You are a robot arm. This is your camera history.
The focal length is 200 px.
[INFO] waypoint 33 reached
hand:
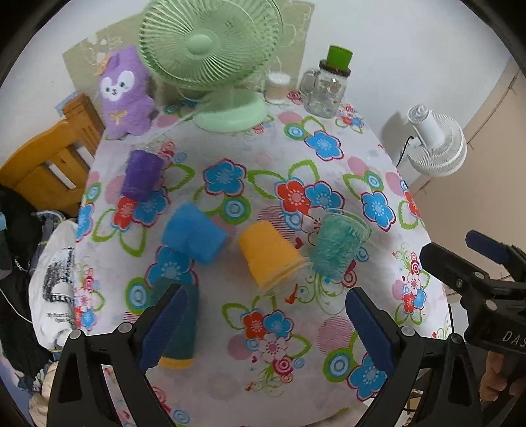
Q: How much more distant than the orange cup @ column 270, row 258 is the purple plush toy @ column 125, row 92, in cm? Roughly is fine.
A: 5
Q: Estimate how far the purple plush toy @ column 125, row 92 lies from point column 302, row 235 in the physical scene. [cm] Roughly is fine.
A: 46
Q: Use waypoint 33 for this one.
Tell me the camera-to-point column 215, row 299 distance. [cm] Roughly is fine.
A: 26
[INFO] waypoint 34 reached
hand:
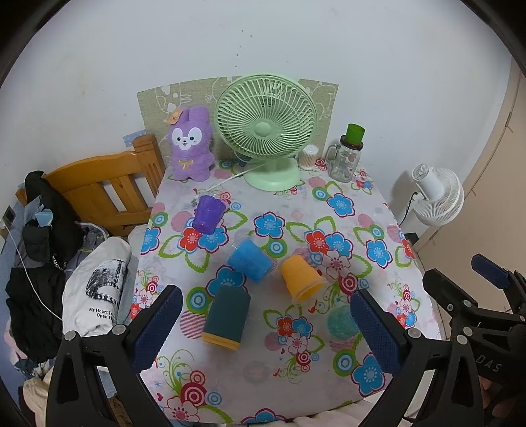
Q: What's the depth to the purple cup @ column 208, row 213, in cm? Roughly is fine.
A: 44
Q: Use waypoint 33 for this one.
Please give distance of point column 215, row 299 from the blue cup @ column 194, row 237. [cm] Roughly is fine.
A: 9
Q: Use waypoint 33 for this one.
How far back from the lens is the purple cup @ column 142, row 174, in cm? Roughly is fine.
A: 27
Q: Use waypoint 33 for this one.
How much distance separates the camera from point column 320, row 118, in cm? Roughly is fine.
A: 43
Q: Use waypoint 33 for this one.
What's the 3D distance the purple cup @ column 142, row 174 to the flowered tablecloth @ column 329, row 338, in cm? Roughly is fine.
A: 38
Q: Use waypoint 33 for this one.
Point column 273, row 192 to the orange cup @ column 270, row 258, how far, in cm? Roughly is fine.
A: 14
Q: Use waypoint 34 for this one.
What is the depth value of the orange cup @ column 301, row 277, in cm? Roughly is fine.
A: 35
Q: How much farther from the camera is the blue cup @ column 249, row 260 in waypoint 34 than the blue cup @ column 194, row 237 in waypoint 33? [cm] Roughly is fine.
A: 14
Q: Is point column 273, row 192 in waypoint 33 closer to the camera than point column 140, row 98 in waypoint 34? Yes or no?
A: yes
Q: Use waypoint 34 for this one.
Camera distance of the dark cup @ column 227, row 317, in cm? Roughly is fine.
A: 31
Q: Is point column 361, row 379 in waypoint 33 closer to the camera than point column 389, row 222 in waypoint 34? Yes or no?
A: yes
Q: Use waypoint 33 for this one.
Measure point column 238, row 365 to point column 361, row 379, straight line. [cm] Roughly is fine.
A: 19
